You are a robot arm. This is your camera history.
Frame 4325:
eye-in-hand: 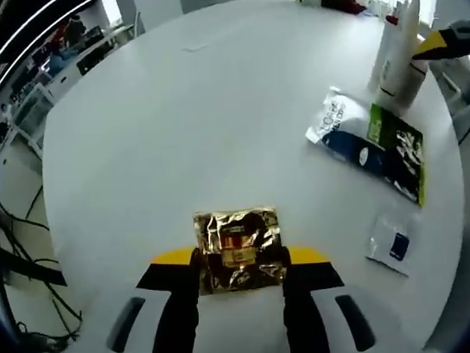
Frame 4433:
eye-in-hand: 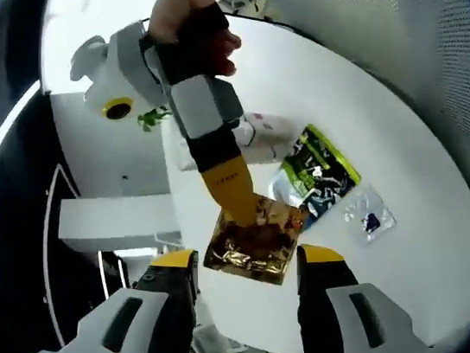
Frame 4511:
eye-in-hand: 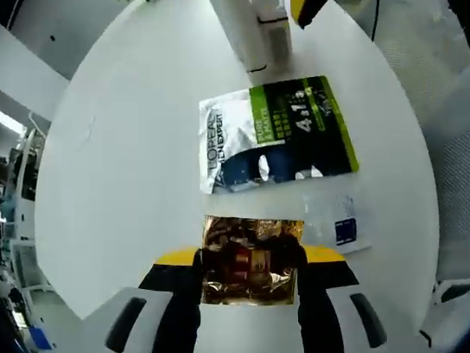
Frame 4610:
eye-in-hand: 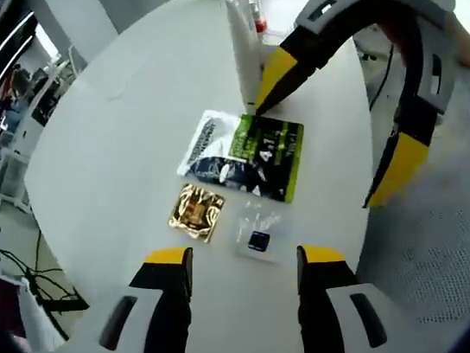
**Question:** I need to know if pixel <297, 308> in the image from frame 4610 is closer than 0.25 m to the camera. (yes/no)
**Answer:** Yes

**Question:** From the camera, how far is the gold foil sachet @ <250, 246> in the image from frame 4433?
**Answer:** Roughly 0.119 m.

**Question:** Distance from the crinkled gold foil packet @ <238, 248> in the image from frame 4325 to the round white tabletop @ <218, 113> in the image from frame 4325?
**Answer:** approx 0.156 m

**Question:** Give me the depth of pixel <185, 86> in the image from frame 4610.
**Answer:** Roughly 0.328 m from the viewpoint.

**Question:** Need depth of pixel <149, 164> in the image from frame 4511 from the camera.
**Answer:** Maybe 0.220 m.

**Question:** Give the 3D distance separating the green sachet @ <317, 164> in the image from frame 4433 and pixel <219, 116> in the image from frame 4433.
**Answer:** Close to 0.208 m.

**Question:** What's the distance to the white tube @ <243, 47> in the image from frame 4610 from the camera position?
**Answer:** About 0.153 m from the camera.

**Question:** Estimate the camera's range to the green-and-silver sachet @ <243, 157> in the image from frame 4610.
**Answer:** I'd estimate 0.246 m.

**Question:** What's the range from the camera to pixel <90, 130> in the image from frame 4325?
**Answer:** About 0.253 m.

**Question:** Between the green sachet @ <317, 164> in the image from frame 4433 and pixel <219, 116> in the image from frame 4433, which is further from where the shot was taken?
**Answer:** The green sachet @ <317, 164> in the image from frame 4433 is further.

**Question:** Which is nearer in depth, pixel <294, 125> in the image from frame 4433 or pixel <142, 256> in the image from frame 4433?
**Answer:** The nearer one is pixel <294, 125> in the image from frame 4433.

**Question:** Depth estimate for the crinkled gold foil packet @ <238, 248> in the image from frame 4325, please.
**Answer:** Estimated at 0.122 m.

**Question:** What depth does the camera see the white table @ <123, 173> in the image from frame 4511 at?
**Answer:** Its depth is about 0.233 m.

